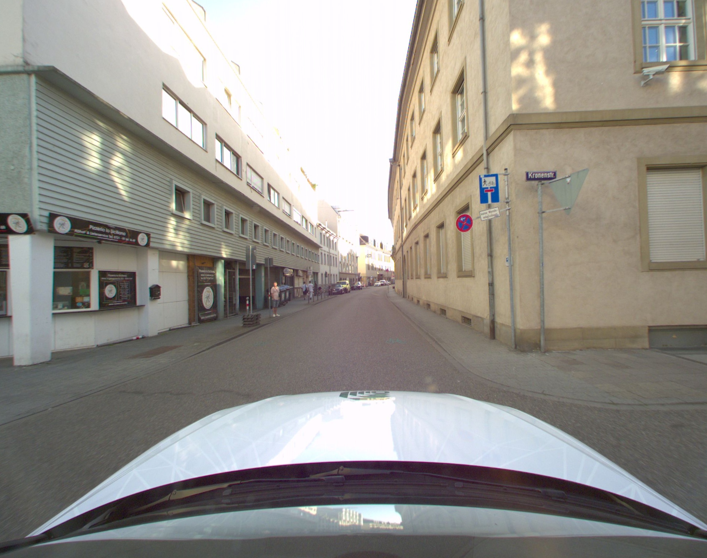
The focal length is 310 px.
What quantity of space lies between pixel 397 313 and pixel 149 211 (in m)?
10.8

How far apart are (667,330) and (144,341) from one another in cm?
1351

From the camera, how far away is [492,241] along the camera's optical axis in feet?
25.1

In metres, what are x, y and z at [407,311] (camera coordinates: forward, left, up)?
(15.08, -2.69, -1.58)

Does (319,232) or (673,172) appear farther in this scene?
(319,232)

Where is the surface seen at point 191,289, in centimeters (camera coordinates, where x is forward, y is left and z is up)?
(1322, 688, -42)

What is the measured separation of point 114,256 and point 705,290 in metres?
15.0

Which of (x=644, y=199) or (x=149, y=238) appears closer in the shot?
(x=644, y=199)

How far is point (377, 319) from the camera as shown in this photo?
1278cm

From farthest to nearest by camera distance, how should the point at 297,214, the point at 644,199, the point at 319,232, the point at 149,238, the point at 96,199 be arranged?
the point at 319,232, the point at 297,214, the point at 149,238, the point at 96,199, the point at 644,199

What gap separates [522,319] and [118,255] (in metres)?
11.4

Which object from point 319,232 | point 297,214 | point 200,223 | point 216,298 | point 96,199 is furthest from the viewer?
point 319,232

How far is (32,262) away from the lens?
6.83 metres

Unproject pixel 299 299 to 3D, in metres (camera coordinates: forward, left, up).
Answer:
(29.20, 5.10, -1.92)

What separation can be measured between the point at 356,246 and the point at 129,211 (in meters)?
69.4

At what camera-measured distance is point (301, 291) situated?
32795mm

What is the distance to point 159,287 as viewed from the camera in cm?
1056

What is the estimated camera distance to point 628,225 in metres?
6.37

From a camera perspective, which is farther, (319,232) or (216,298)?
(319,232)

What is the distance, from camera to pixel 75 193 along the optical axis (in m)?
7.62

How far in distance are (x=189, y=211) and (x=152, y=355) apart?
671 cm

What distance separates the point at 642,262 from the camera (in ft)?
20.8

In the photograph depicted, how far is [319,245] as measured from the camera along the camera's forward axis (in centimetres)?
3991
